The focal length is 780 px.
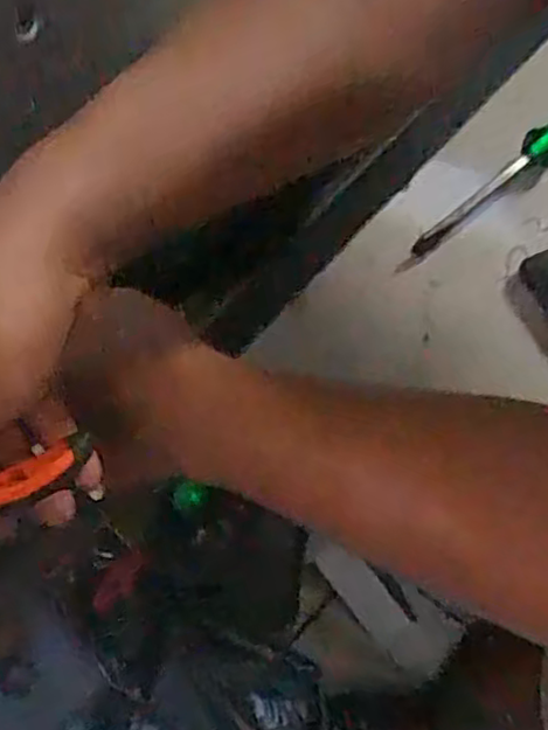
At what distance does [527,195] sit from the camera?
1.478 feet

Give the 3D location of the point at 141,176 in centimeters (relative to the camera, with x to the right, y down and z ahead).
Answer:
(-4.6, -6.2, 27.0)

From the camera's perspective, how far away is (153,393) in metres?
0.323

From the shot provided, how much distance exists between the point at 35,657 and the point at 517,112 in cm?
42.8

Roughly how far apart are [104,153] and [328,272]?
0.178m

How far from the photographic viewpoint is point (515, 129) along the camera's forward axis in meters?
0.470

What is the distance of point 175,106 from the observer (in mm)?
271

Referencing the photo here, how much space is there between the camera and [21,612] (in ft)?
1.548

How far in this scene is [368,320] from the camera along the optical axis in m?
0.403

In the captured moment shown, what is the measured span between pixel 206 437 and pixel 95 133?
0.410ft

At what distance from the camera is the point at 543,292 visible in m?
0.404

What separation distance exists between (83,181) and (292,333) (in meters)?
0.160

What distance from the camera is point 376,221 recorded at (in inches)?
17.08

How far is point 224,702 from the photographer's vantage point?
0.499 metres

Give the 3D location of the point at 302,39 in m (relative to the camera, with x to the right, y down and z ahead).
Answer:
(0.008, -0.109, 0.289)

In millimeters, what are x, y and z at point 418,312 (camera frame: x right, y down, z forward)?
(70, -23, 407)
